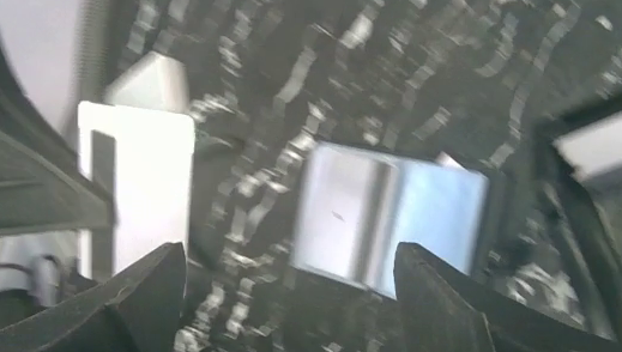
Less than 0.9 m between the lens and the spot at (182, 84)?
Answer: Yes.
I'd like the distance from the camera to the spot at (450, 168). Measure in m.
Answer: 0.34 m, roughly.
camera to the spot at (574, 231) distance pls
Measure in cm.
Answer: Close to 30 cm.
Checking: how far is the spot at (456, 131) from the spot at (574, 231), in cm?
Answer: 10 cm or so.
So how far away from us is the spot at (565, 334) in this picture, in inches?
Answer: About 3 in.
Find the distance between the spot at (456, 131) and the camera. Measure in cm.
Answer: About 35 cm from the camera.
